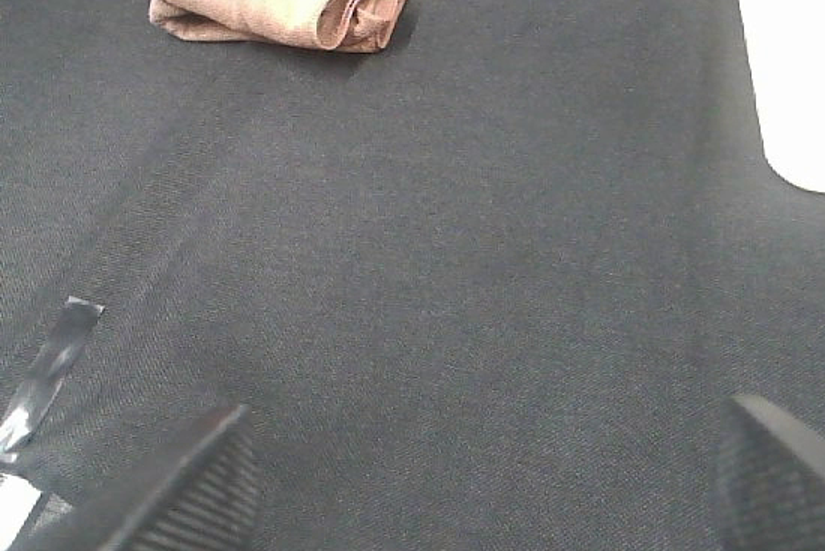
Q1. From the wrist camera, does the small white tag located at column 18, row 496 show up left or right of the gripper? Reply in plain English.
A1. Relative to the gripper, the small white tag located at column 18, row 496 is on the left.

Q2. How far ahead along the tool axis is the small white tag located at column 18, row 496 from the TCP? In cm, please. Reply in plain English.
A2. Along the gripper's pointing direction, the small white tag located at column 18, row 496 lies ahead of the fingertips by 19.9 cm.

